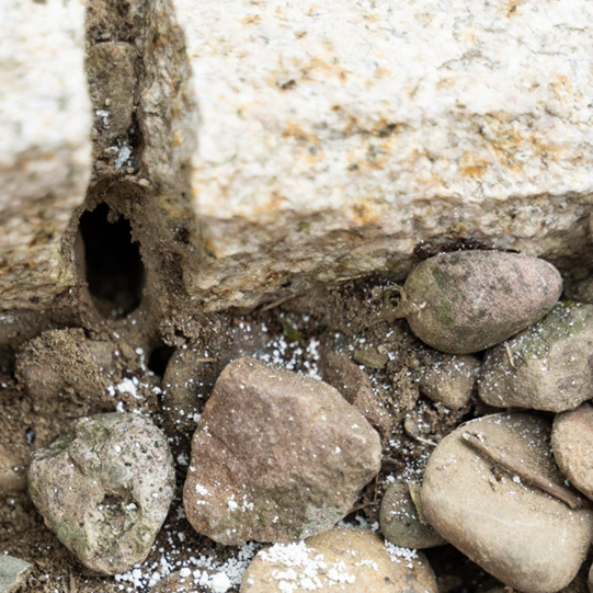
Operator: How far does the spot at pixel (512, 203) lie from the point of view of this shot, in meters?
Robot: about 0.204 m
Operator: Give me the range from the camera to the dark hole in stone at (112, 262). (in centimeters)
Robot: about 24.7 cm
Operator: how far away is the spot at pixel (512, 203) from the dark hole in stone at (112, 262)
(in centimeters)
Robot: about 8.3 cm
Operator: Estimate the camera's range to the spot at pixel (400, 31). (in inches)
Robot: about 7.9 in
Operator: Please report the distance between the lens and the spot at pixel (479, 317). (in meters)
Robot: about 0.208 m
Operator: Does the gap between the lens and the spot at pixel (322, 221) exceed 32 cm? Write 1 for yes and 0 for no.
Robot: 0
